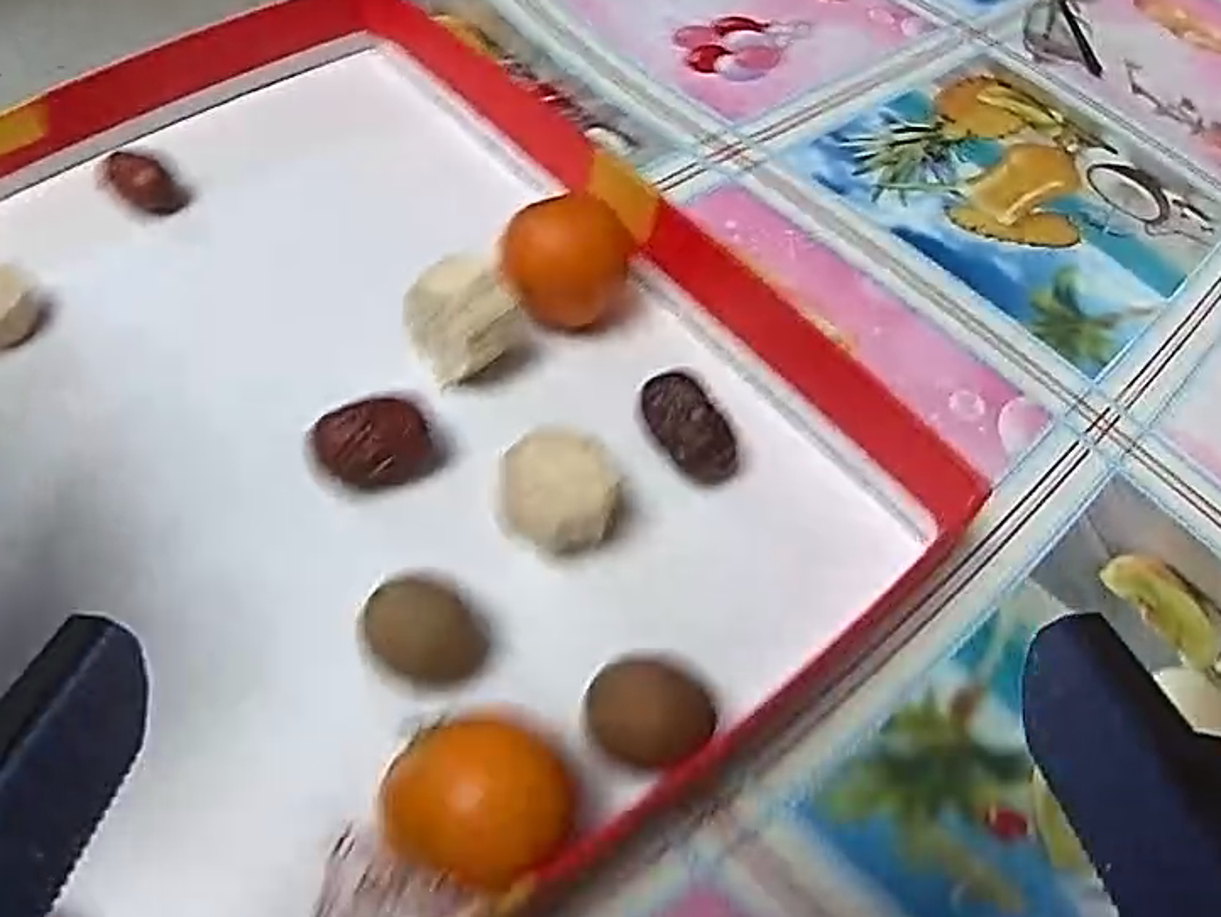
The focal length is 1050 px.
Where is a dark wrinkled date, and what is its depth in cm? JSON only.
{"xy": [680, 415], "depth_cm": 21.9}
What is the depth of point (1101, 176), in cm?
31.5
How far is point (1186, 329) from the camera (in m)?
0.27
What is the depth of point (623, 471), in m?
0.22
